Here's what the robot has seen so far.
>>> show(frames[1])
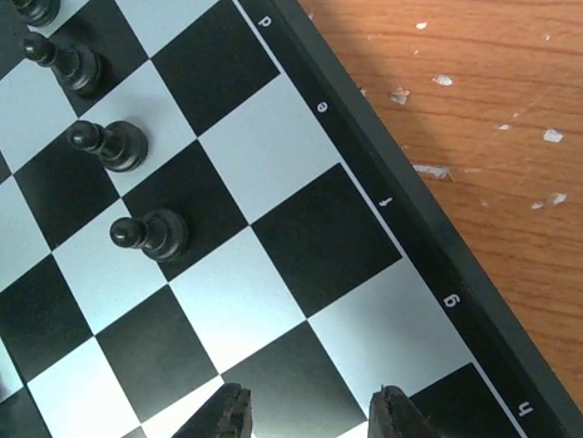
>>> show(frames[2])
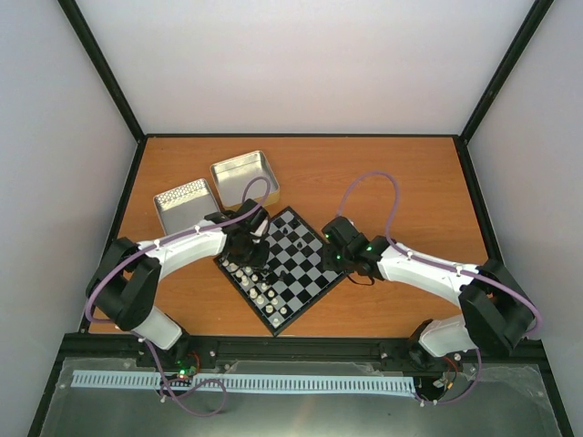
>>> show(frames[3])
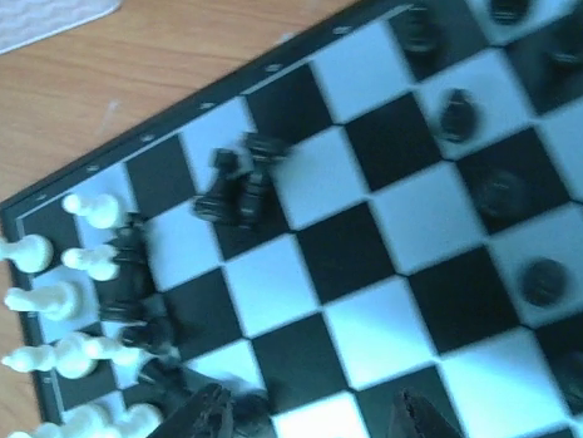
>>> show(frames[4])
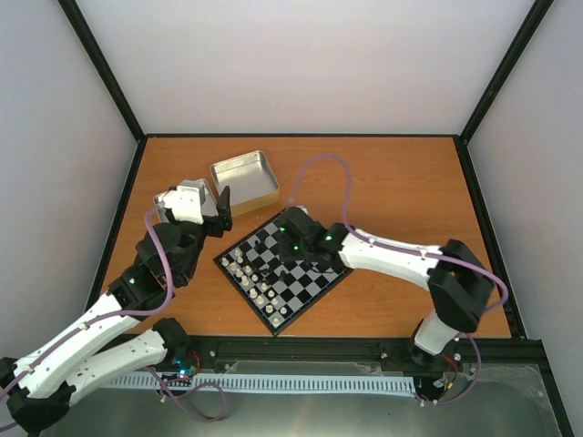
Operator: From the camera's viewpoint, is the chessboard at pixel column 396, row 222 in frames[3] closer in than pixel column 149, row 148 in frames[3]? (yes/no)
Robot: yes
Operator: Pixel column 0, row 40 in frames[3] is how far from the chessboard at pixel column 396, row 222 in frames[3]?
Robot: 9.5 inches
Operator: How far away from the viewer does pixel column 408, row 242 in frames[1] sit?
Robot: 5.1 inches
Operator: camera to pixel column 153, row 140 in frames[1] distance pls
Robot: 6.1 inches
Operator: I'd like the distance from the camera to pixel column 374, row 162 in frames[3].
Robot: 7.3 inches
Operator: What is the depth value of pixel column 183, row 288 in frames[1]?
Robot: 5.8 inches
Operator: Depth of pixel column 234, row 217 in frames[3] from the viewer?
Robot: 7.6 inches
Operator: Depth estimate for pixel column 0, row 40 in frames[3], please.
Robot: 10.9 inches
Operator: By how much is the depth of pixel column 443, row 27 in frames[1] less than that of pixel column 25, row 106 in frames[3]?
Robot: 5.1 inches
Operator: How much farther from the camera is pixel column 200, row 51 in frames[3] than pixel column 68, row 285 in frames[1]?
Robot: 3.2 inches
